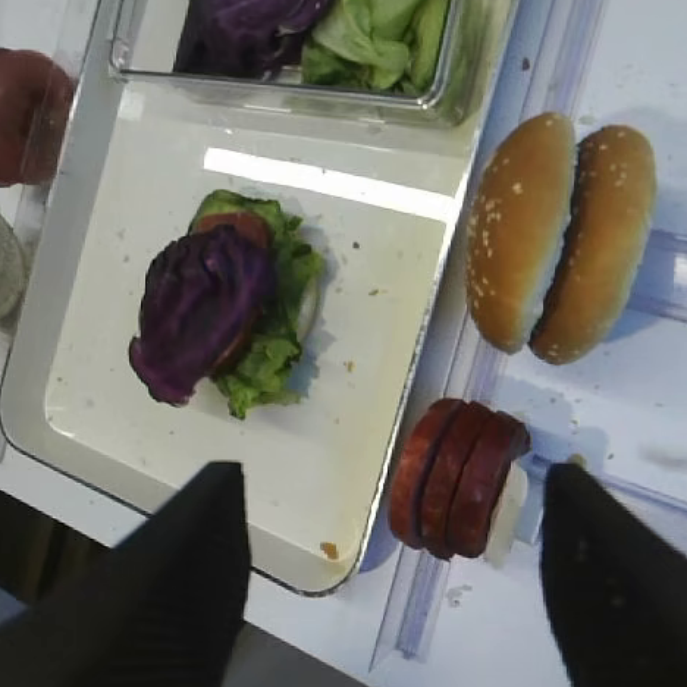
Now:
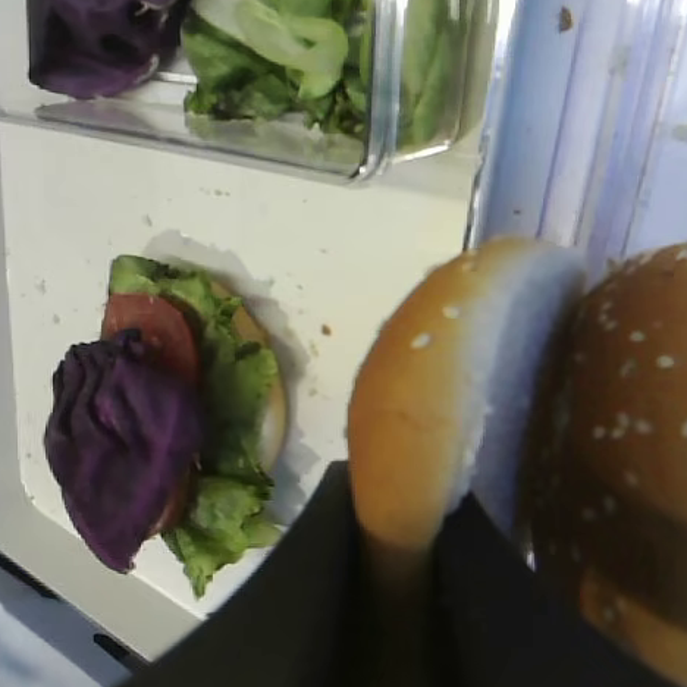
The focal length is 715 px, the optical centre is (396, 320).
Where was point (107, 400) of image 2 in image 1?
[214, 254]
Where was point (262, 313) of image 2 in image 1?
[309, 238]
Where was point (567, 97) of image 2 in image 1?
[525, 102]
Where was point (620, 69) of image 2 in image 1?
[554, 88]
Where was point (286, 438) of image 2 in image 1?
[312, 325]
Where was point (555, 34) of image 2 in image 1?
[520, 71]
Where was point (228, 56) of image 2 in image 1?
[331, 62]
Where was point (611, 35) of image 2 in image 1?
[550, 72]
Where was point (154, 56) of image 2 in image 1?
[268, 71]
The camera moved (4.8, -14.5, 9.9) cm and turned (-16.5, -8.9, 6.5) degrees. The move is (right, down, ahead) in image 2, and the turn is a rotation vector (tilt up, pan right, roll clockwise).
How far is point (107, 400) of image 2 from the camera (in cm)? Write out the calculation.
Same point in image 1: (214, 254)
Lens distortion: small
With the camera's turn undone = (214, 254) rotated by (16.5, 8.9, -6.5) degrees = (303, 56)
Parallax in y = 56 - 400 = -344 px
Pixels from centre = 56 - 320 = -264 px
Depth = (focal length * move down - pixels from centre * move ahead) / parallax = (715 * (-14.5) - (-264) * 9.9) / (-344) = (-10367.5 - (-2613.6)) / (-344) = -7753.9 / (-344) = 22.5 cm
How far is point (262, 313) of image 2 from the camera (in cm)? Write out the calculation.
Same point in image 1: (309, 238)
Lens distortion: small
With the camera's turn undone = (309, 238) rotated by (16.5, 8.9, -6.5) degrees = (397, 23)
Parallax in y = 23 - 313 = -290 px
Pixels from centre = 23 - 320 = -297 px
Depth = (focal length * move down - pixels from centre * move ahead) / parallax = (715 * (-14.5) - (-297) * 9.9) / (-290) = (-10367.5 - (-2940.3)) / (-290) = -7427.2 / (-290) = 25.6 cm
